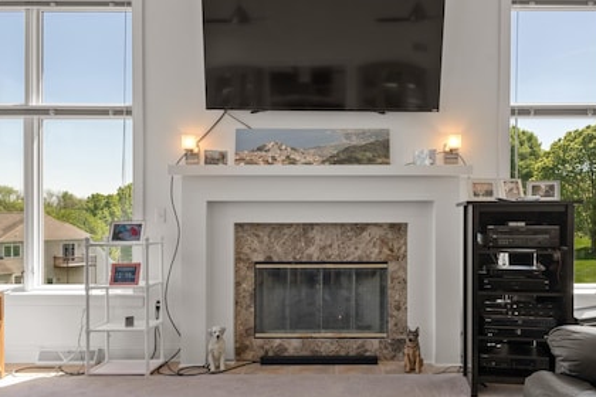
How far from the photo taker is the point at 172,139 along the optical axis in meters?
4.20

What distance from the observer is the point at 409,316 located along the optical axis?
409cm

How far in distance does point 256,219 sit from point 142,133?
113cm

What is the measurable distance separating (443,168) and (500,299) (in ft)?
3.42

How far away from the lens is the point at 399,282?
412 cm

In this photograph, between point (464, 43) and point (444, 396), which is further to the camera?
point (464, 43)

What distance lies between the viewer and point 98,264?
4273 mm

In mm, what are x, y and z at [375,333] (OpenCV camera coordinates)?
(621, 1086, 4099)

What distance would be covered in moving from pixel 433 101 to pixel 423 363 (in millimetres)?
2024

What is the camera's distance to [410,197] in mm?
3972

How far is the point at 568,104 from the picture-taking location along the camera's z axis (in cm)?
420

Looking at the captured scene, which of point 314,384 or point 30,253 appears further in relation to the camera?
point 30,253

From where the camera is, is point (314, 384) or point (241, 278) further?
point (241, 278)

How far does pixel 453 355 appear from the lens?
390 cm

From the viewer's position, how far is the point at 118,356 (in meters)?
4.12

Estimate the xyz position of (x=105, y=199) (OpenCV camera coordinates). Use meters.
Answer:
(-1.57, 0.01, 4.30)

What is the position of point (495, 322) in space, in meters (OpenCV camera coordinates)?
(1.30, 0.81, 3.33)

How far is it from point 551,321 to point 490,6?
8.13ft

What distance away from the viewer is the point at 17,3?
434 cm

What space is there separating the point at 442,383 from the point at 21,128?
3829 mm

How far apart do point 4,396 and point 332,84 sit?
312 centimetres
